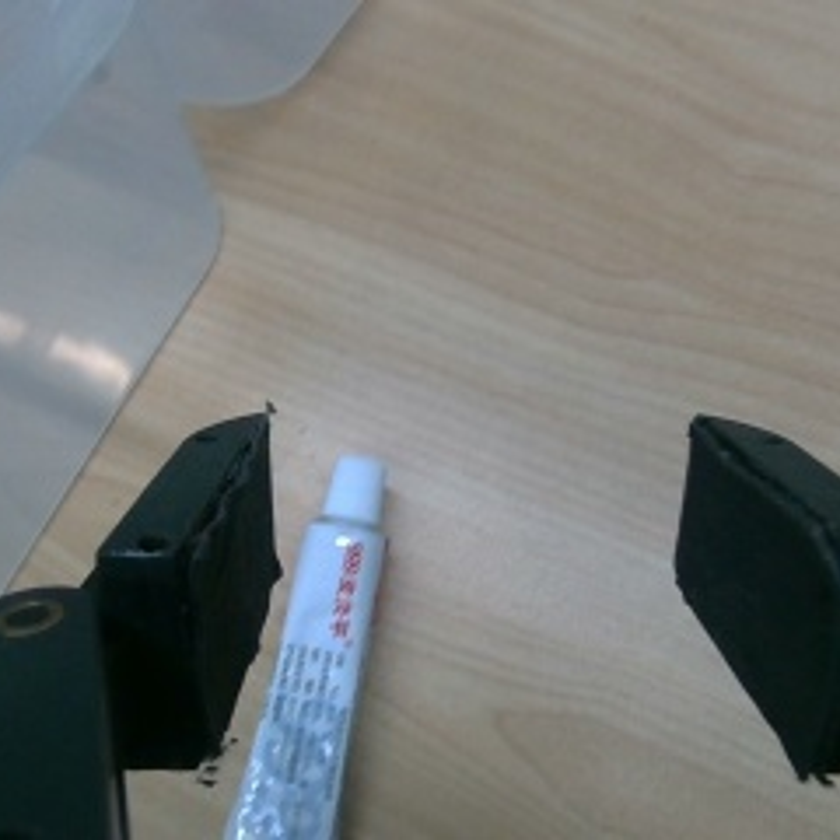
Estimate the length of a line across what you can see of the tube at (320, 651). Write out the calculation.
Real size ≈ 2.0 cm
Edges: (280, 644), (366, 659)
Size in the image = √((366 - 280)² + (659 - 644)²) = 87 px
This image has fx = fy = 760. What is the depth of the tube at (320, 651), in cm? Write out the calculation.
Depth = focal length · real size / size in the image = 760 · 2.0 / 87 = 17.5 cm
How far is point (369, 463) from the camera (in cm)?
19.2
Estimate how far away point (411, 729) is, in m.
0.186
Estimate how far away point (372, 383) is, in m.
0.217
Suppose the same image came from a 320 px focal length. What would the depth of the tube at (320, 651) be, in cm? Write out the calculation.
Depth = focal length · real size / size in the image = 320 · 2.0 / 87 = 7.4 cm
